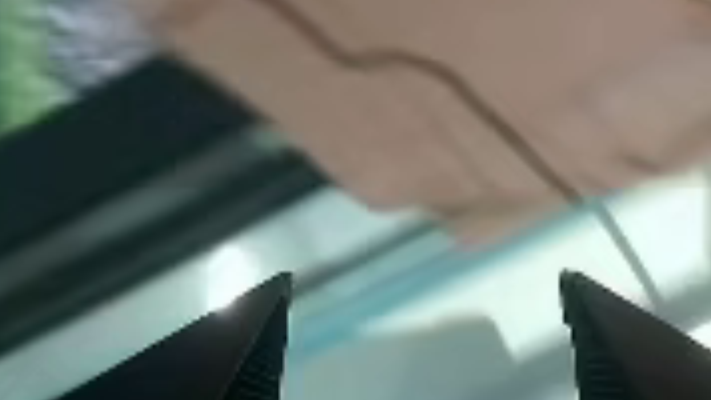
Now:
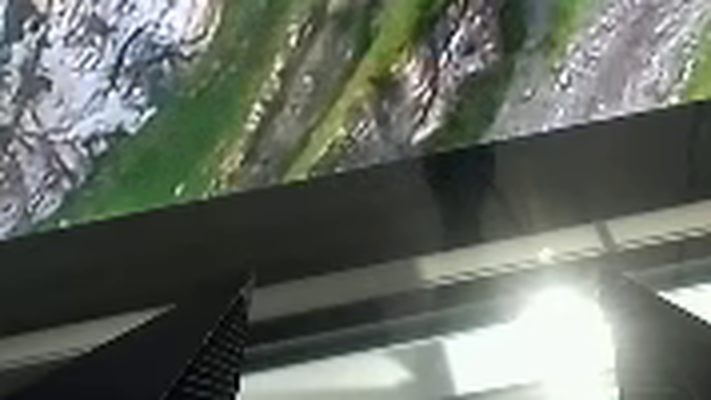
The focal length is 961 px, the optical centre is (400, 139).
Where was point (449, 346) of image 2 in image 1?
[319, 205]
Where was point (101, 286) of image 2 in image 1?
out of view
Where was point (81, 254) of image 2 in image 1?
out of view
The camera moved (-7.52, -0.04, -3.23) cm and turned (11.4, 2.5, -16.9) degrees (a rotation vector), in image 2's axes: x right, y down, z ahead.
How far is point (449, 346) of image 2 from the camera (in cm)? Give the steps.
In image 1: (319, 205)
Lens distortion: small
With the camera's turn undone = (319, 205) rotated by (-11.4, -2.5, 16.9) degrees = (229, 366)
Parallax in x = 229 − 449 = -220 px
Pixels from centre = 229 − 400 = -171 px
Depth = (focal length × move right − pixels from centre × move ahead) / parallax = (961 × (-7.52) − (-171) × (-3.23)) / (-220) = (-7226.72 − 552.33) / (-220) = -7779.05 / (-220) = 35.4 cm
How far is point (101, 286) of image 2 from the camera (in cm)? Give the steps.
In image 1: out of view, so can't triangulate
Estimated depth ≈ 35.3 cm
